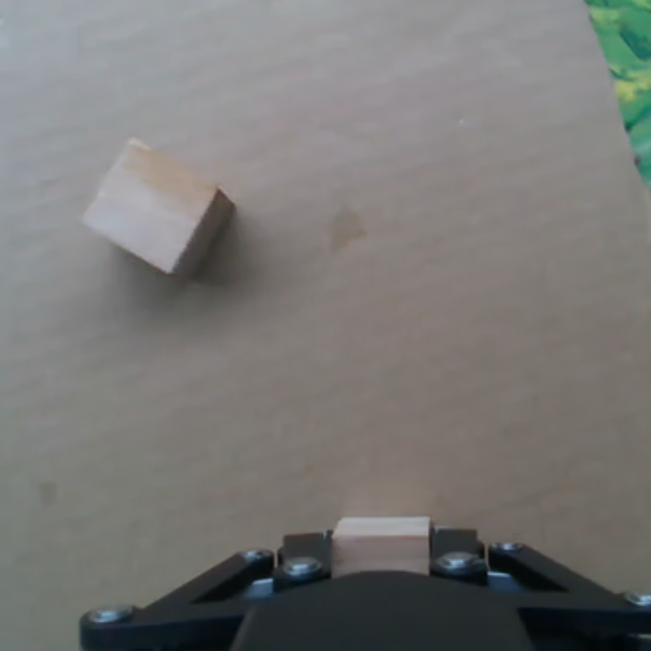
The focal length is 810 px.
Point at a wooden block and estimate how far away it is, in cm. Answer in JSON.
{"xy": [158, 210], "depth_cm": 24.5}
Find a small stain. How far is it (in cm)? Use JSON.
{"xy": [346, 228], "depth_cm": 27.8}
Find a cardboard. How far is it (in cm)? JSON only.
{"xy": [422, 355], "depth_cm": 27.8}
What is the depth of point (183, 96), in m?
0.276
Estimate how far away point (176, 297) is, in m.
0.275
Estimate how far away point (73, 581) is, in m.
0.273
